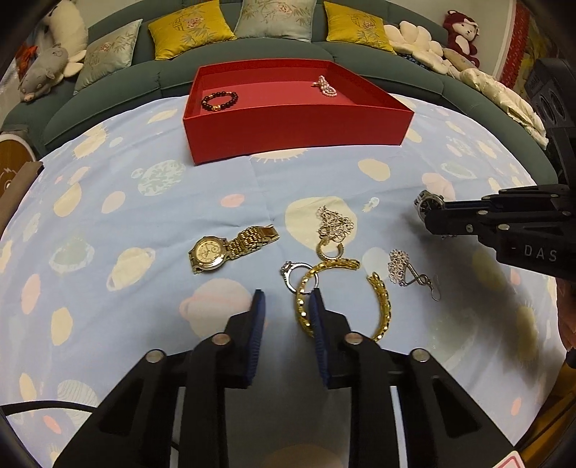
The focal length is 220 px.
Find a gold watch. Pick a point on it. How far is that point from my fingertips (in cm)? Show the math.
Where the fingertips would meet: at (288, 300), depth ~ 13.1 cm
Gold watch: at (211, 251), depth ~ 13.2 cm
Forward = object depth - fingertip depth = 13.2 - 13.1 = 0.1 cm
Right of the fingertips ~ -4.8 cm
Down from the fingertips ~ -2.9 cm
Straight-line distance = sqrt(forward**2 + right**2 + down**2) = sqrt(0.1**2 + (-4.8)**2 + (-2.9)**2) = 5.6 cm
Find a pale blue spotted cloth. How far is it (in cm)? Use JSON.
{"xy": [99, 285], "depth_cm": 11.9}
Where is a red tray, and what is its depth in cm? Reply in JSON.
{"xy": [279, 111], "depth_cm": 16.7}
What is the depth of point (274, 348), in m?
0.112
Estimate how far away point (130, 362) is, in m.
0.095
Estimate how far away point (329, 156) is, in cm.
20.5
